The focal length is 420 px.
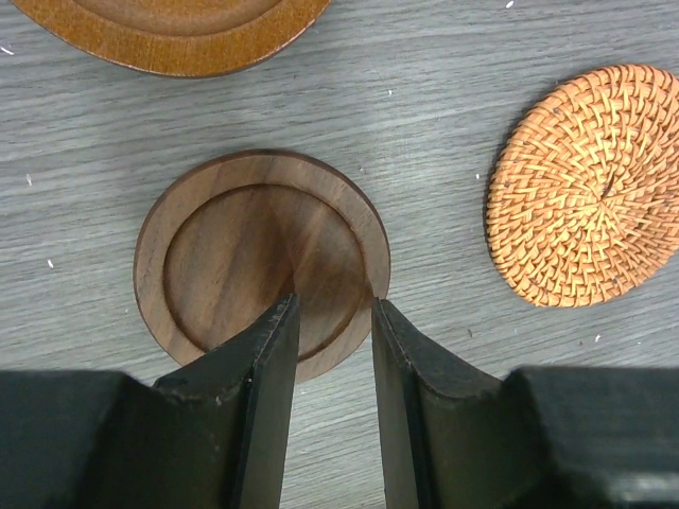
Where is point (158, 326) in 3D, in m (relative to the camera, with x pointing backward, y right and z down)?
(-0.141, -0.062, 0.024)

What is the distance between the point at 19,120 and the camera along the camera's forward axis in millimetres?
120

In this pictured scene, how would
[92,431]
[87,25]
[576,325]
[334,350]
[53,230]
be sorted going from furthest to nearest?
[576,325], [334,350], [53,230], [87,25], [92,431]

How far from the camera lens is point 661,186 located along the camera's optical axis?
167mm

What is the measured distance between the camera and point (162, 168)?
0.13 metres

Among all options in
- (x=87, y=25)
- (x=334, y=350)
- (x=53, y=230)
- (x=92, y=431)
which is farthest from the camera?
(x=334, y=350)

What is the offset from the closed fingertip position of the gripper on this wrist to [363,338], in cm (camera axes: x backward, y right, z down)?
(-1.2, 1.1, 1.5)

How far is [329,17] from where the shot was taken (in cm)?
12.9

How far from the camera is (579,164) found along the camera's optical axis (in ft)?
0.52

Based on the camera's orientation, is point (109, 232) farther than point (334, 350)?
No

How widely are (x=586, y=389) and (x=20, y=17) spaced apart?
15.4 cm

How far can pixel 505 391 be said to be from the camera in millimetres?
39

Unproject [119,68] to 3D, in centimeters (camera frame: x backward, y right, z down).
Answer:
(-12.1, -6.5, -5.5)

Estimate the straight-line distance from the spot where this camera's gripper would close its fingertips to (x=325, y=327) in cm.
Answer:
1.2

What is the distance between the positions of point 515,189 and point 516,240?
20mm

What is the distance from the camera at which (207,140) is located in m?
0.13

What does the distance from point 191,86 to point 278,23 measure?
1.30 inches

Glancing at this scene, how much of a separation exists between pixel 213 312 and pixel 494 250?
10.9 cm

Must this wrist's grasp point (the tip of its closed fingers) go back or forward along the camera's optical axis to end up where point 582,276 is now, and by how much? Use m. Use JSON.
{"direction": "forward", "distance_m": 0.026}

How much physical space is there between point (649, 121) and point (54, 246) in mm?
218

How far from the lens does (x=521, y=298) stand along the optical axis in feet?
0.59

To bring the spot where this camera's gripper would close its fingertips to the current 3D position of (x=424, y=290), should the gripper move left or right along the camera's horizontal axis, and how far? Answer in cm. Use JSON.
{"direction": "right", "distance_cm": 3.7}

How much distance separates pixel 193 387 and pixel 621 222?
178mm

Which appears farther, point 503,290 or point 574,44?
point 503,290

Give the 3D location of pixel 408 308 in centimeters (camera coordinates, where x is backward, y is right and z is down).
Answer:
(-17.0, 2.8, 2.1)

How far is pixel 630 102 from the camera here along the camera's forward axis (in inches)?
6.03
